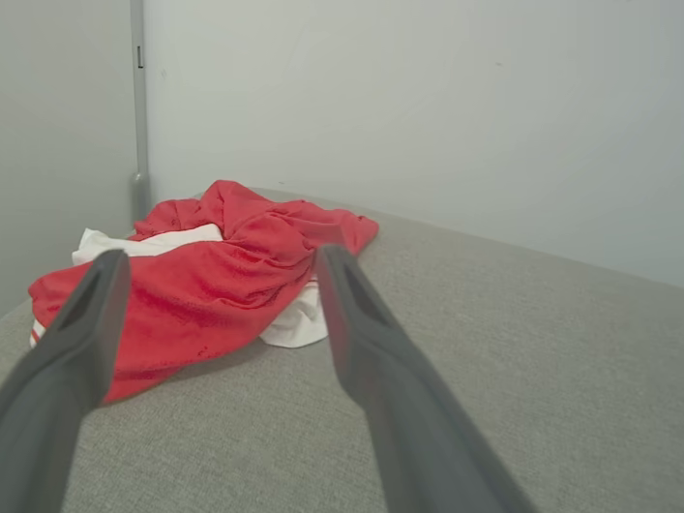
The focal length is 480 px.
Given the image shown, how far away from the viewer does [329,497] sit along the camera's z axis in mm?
243

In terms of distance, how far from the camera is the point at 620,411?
12.64 inches

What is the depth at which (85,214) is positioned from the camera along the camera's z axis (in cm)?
73.7

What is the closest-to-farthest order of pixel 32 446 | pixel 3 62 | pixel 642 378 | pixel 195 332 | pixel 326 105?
pixel 32 446
pixel 195 332
pixel 642 378
pixel 3 62
pixel 326 105

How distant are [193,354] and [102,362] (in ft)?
0.706

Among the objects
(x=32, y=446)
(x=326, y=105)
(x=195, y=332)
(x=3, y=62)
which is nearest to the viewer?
(x=32, y=446)

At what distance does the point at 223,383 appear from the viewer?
28.6cm

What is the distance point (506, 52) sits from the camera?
625 millimetres

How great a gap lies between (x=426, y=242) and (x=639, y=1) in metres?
0.382

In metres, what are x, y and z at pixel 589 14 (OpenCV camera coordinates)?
(0.284, -0.282, 0.587)

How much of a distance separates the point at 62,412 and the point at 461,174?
0.686 metres

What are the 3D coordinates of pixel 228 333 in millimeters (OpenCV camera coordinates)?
(-71, 49, 293)

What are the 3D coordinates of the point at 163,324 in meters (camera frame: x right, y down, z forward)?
(-0.111, 0.043, 0.282)

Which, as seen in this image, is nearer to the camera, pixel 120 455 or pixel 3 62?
pixel 120 455

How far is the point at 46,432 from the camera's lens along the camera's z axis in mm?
60

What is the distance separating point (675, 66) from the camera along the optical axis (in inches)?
23.29

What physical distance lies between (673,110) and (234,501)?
0.647 metres

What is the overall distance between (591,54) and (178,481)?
2.086 feet

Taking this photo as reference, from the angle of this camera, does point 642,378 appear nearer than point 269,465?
No

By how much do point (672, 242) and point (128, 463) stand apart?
695 mm

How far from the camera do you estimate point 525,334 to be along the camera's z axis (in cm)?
37.4

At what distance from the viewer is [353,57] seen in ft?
2.193

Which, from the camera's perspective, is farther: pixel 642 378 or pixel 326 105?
pixel 326 105
